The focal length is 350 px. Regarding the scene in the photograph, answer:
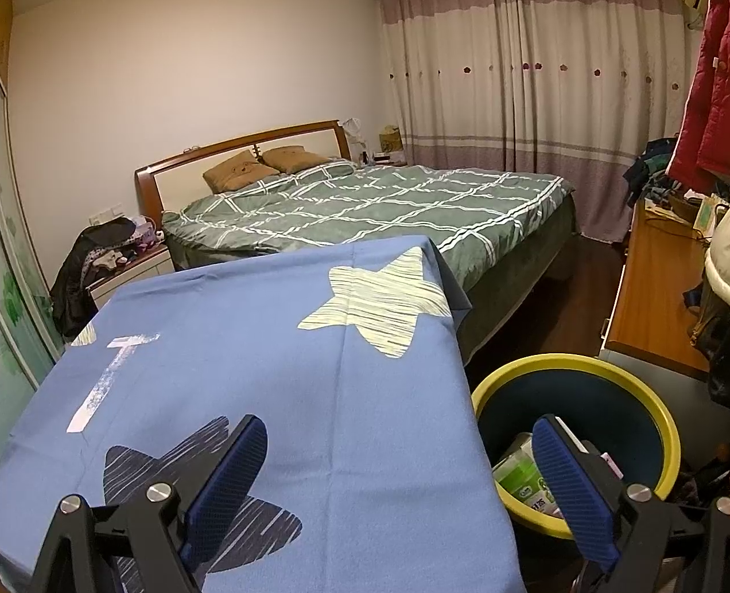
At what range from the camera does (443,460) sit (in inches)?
9.14

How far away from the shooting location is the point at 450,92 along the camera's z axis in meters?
2.88

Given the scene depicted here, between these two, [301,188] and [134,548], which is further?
[301,188]

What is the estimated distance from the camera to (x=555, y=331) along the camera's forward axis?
5.236 feet

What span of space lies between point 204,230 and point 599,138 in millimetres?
2876

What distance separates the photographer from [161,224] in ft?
7.08

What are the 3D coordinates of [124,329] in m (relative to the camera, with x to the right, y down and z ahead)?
(-0.412, 0.046, 0.498)

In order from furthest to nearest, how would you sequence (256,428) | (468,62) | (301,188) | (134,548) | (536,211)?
(468,62) > (301,188) > (536,211) > (256,428) > (134,548)

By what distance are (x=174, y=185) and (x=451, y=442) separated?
2.59 meters

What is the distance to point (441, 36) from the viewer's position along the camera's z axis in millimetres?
2652

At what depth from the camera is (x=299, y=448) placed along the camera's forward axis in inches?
10.27

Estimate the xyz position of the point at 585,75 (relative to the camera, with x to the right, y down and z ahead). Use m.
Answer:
(1.682, -1.830, 1.991)

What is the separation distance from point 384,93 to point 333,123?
0.78 meters

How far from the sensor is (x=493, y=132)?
9.142 feet

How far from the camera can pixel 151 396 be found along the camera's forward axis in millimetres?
341

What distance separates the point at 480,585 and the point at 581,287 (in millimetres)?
2231

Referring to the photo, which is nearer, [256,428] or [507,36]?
[256,428]
